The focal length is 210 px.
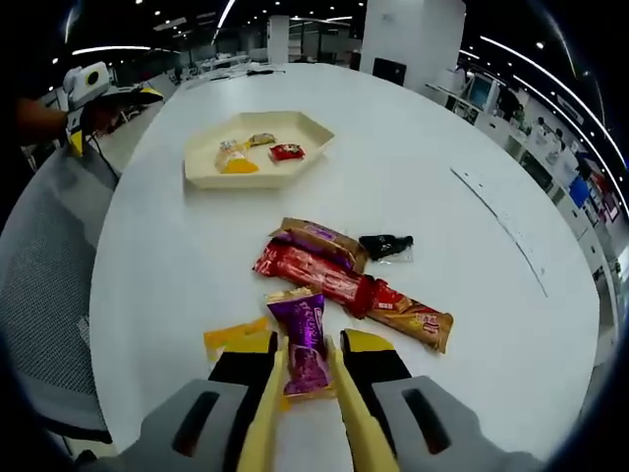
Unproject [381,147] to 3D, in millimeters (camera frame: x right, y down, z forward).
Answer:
(121, -160, 313)

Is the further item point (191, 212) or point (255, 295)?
point (191, 212)

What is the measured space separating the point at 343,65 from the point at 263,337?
6.325 m

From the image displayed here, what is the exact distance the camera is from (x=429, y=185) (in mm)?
259

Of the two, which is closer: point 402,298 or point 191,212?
point 402,298

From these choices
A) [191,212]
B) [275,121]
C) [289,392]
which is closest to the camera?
[289,392]

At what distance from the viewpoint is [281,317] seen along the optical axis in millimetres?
140

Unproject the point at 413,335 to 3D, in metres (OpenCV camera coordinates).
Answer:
(0.080, 0.073, 0.135)

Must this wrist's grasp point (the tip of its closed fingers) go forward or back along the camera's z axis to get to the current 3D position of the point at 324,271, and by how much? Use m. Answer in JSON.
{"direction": "forward", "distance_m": 0.028}

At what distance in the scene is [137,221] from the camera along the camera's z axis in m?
0.197

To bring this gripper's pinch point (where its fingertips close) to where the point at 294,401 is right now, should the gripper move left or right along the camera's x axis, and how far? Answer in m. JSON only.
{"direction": "left", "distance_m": 0.022}

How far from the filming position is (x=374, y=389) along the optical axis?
5.3 centimetres

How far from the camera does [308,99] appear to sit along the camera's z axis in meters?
0.462

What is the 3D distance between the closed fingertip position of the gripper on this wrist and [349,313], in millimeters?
30

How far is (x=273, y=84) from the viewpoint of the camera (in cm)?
61.1

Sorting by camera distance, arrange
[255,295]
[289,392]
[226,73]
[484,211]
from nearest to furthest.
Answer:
[289,392]
[255,295]
[484,211]
[226,73]

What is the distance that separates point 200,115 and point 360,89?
1.833 ft

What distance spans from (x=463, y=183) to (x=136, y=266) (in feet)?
1.578

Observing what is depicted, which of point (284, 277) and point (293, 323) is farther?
point (284, 277)

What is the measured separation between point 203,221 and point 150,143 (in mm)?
355

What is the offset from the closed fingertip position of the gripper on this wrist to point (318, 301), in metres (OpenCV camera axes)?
(-0.005, -0.012, 0.016)

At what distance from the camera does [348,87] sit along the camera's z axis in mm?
618

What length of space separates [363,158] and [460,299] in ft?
0.746

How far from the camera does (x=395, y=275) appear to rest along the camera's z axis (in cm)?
17.2

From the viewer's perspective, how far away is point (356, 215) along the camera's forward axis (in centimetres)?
21.2

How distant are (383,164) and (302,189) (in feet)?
0.449

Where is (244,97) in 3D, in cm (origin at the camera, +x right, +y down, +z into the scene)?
(-19.7, -42.5, 48.6)
